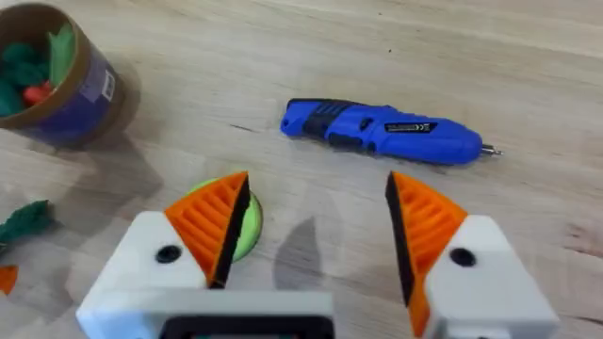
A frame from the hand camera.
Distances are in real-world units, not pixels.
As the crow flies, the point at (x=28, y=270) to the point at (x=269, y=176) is 11.0 inches.
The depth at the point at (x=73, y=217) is 15.3 inches.
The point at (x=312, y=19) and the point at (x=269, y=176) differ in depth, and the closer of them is the point at (x=269, y=176).
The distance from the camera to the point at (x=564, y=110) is 15.1 inches.
